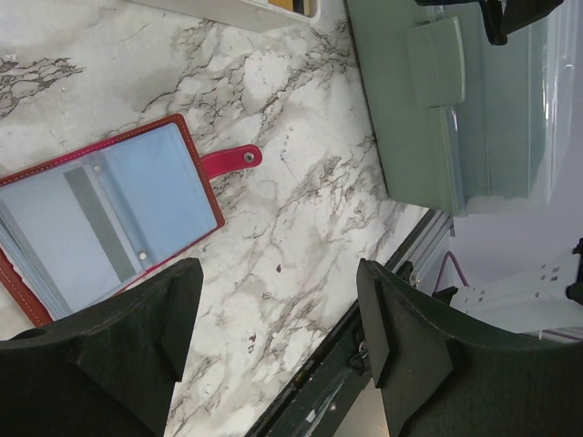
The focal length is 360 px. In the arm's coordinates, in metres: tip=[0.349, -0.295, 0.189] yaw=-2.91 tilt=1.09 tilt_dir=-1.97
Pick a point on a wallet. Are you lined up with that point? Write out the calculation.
Wallet: pixel (94, 218)
Spot straight below the gripper: (119, 238)
Gap right in the image ≈ -0.017 m
Gap up in the image ≈ 0.015 m
Image right, in the arm's axes = (cos(yaw), sin(yaw)) = (cos(-2.91), sin(-2.91)) = (-0.973, -0.230)
Image up, in the arm's axes = (-sin(yaw), cos(yaw)) = (0.230, -0.973)
Move = gap right × image right + gap up × image up = -0.017 × (-0.973, -0.230) + 0.015 × (0.230, -0.973) = (0.020, -0.011) m
Target = tip + move = (0.349, -0.295) + (0.020, -0.011) = (0.369, -0.306) m
Distance to move = √(0.020² + (-0.011)²) = 0.023 m
Lined up (within 0.02 m)? 0.023 ≥ 0.02, so no
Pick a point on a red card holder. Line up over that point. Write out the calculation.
Red card holder: pixel (215, 164)
Spot straight below the gripper: (119, 238)
Gap right in the image ≈ 0.087 m
Gap up in the image ≈ 0.058 m
Image right, in the arm's axes = (cos(yaw), sin(yaw)) = (cos(-2.91), sin(-2.91)) = (-0.973, -0.230)
Image up, in the arm's axes = (-sin(yaw), cos(yaw)) = (0.230, -0.973)
Move = gap right × image right + gap up × image up = 0.087 × (-0.973, -0.230) + 0.058 × (0.230, -0.973) = (-0.071, -0.076) m
Target = tip + move = (0.349, -0.295) + (-0.071, -0.076) = (0.278, -0.371) m
Distance to move = √((-0.071)² + (-0.076)²) = 0.104 m
Lined up before the move (within 0.02 m)? 0.104 ≥ 0.02, so no
